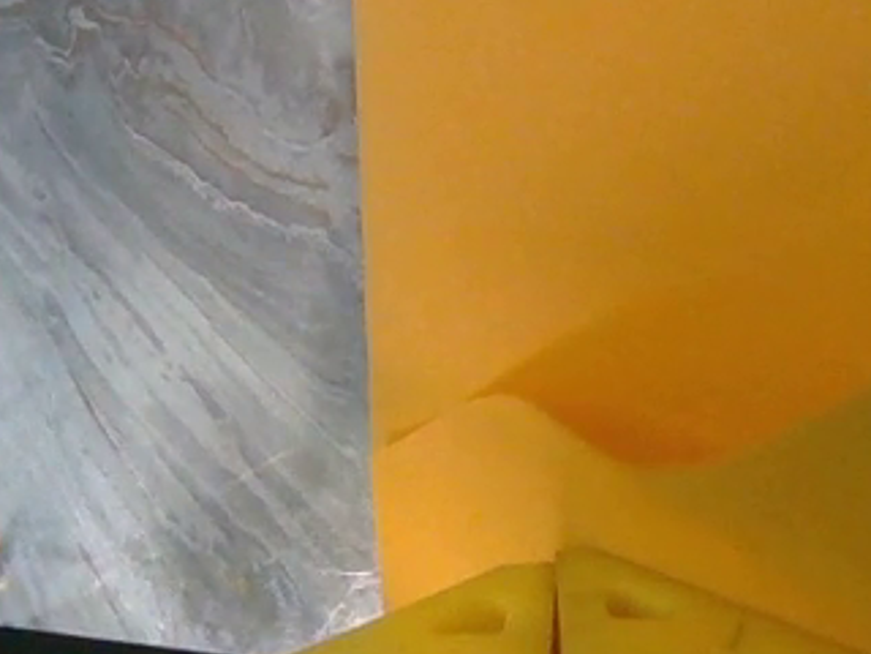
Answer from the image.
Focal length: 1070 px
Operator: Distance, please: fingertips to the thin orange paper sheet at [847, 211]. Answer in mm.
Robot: 49 mm
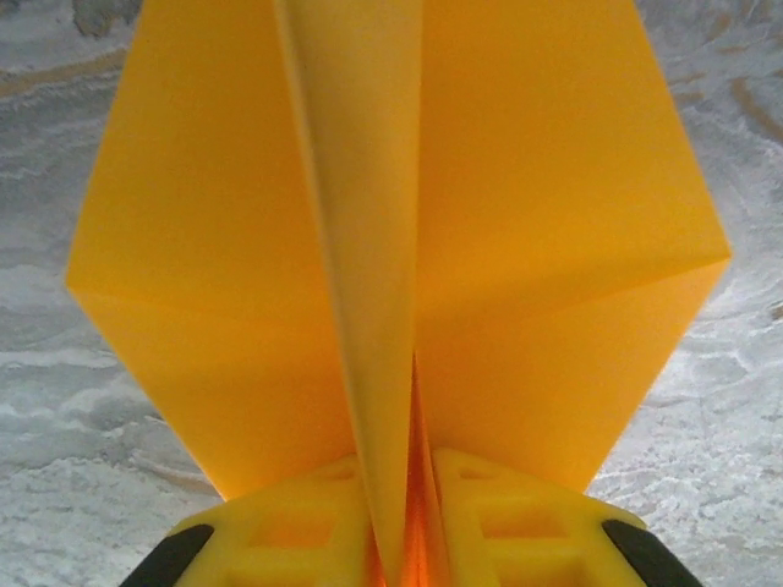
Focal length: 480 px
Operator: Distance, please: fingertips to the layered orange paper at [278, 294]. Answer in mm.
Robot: 45 mm
